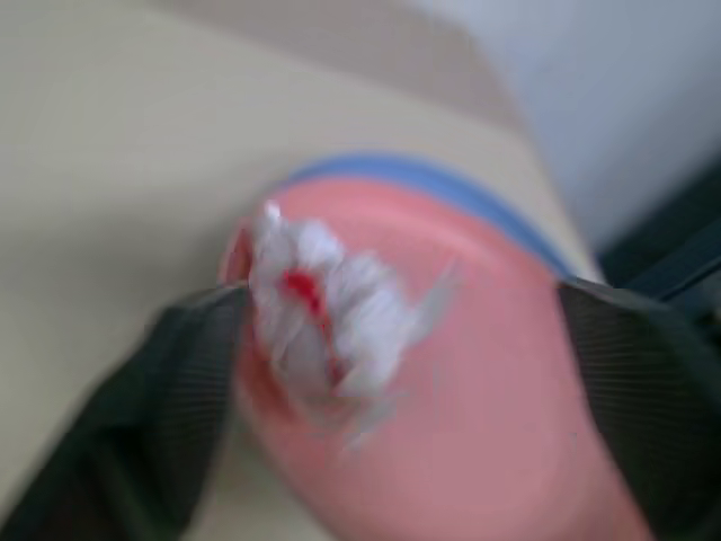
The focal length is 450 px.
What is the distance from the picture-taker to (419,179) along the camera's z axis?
25.8cm

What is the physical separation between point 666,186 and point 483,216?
843 millimetres

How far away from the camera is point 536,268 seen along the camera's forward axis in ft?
0.823

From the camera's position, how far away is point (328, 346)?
0.138 m

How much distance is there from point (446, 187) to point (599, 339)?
19.0cm

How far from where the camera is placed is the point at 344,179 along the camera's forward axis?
229 mm

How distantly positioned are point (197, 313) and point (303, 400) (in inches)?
2.76

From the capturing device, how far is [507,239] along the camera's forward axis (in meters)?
0.255

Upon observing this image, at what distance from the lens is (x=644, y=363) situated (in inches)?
2.77

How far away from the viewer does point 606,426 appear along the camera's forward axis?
0.082 m

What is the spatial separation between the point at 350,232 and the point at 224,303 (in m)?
0.134

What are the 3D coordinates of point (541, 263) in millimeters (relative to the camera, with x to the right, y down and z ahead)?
(105, -5, 253)

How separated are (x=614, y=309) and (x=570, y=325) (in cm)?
1.7

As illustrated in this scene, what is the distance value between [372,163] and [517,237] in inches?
3.73

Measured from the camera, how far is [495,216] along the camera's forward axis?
0.867 feet

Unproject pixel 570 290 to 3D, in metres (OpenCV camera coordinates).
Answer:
(0.046, 0.004, 0.096)

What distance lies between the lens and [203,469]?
0.240 ft

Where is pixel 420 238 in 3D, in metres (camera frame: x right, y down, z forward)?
(0.033, -0.017, 0.234)
